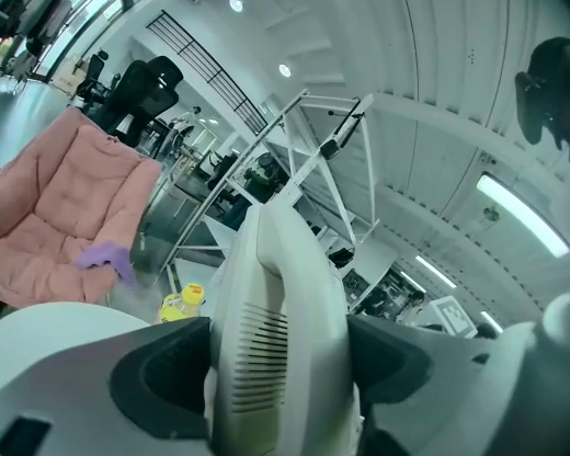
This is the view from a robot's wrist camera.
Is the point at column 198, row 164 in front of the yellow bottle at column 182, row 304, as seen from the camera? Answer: No
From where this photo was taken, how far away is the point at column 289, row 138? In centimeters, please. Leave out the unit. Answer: 99.2
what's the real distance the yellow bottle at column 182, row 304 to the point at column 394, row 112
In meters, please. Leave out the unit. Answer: 2.154
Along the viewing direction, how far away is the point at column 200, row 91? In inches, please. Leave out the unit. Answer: 169.5
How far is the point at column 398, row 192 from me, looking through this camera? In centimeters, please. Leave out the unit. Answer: 278.3
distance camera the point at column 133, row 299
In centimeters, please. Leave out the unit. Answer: 77.3
